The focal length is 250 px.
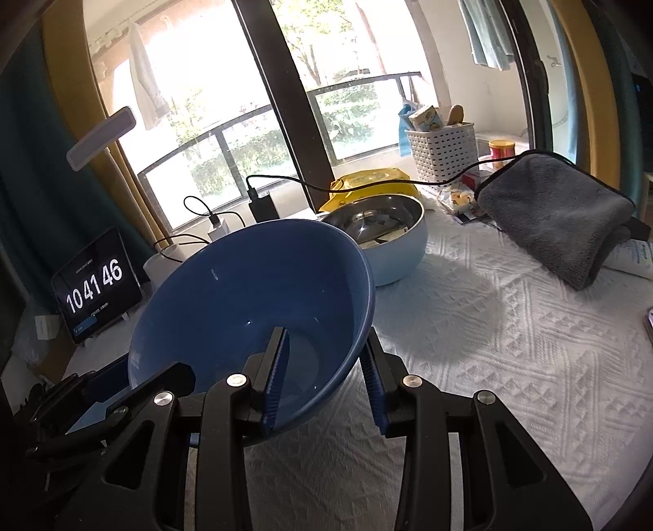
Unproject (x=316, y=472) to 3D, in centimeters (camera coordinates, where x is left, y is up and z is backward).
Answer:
(0.5, -14.0, -12.9)

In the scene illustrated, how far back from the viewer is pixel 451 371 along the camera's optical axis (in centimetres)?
15.9

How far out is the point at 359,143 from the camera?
189.8 cm

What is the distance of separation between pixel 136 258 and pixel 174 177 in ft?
5.401

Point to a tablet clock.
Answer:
[96,286]

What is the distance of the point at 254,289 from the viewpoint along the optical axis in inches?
8.23

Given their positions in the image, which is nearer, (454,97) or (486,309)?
(486,309)

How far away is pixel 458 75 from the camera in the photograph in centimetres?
144.2

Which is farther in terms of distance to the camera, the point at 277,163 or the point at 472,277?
the point at 277,163

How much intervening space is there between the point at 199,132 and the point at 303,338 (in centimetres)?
197.7

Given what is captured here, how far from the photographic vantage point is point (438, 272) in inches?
9.77

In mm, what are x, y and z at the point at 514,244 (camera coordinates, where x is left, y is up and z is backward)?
(-224, 26, -230)

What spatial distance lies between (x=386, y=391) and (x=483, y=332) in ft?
0.489

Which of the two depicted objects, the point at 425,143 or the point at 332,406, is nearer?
the point at 332,406

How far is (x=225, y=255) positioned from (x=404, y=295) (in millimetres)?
172

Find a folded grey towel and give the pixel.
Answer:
(559,221)

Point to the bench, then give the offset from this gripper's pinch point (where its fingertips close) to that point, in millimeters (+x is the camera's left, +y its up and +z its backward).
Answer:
(510, 347), offset (-146, -27, -19)

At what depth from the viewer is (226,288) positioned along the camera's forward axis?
205 millimetres

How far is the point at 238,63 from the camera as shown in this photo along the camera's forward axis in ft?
4.398

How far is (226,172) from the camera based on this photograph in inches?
70.30
